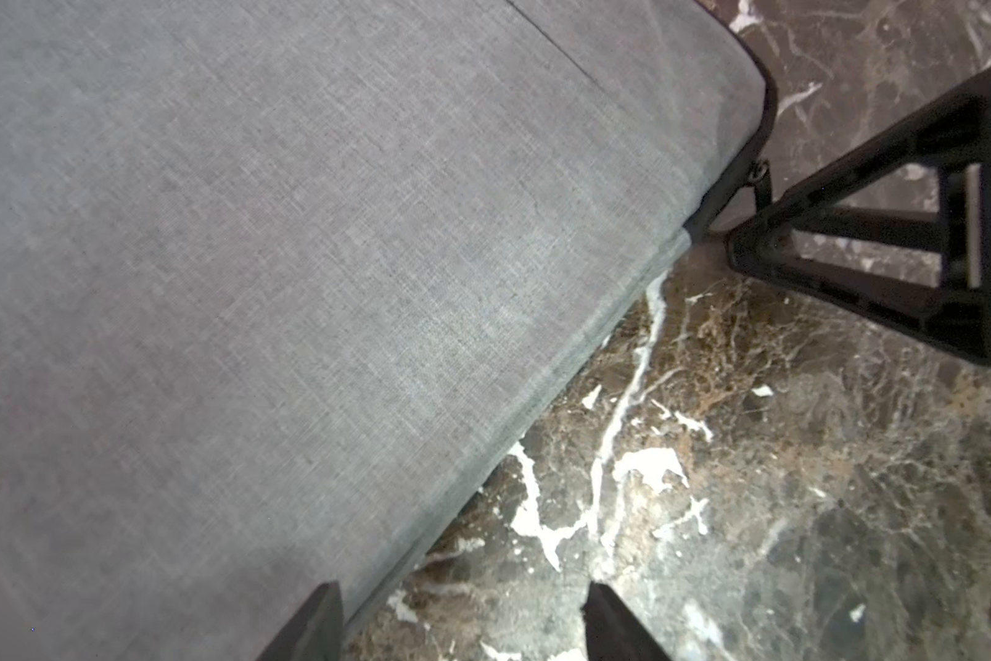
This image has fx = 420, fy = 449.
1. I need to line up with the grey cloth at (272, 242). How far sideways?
left: 2.4 in
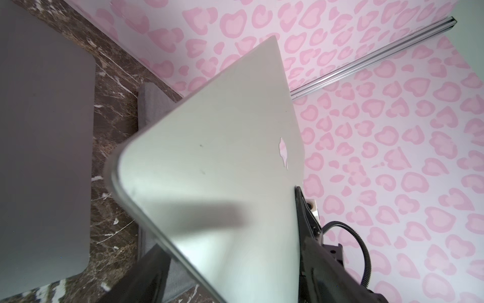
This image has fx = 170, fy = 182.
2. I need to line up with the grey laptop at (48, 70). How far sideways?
left: 9.7 in
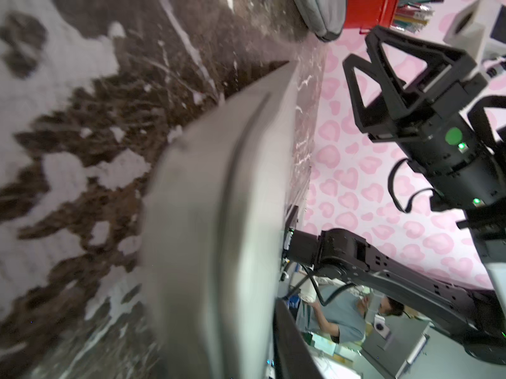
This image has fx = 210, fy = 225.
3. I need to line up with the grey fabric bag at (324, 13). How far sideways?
right: 3.1 in
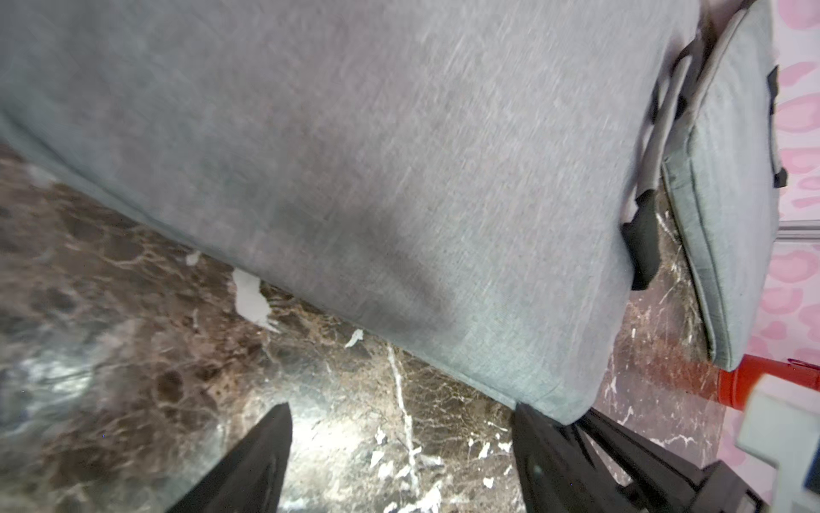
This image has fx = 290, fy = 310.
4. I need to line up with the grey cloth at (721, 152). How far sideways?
right: 13.4 in
